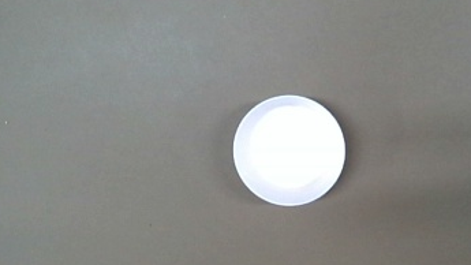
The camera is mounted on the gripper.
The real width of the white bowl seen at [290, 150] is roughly 127 millimeters.
